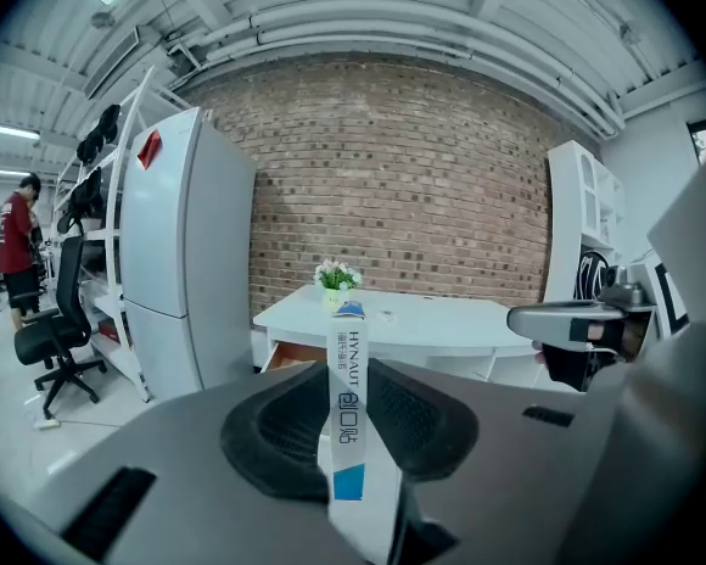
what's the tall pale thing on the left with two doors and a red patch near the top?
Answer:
It's a refrigerator.
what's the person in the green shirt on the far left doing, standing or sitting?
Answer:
Standing, but the shirt is red
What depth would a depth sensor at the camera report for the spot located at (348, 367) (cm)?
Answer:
Close to 10.0 cm.
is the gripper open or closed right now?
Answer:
Mostly closed, gripping something
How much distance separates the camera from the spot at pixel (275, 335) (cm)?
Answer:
About 59.5 cm.
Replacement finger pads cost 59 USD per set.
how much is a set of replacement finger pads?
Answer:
59 USD
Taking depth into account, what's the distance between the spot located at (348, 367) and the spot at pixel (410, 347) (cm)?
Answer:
~48.1 cm
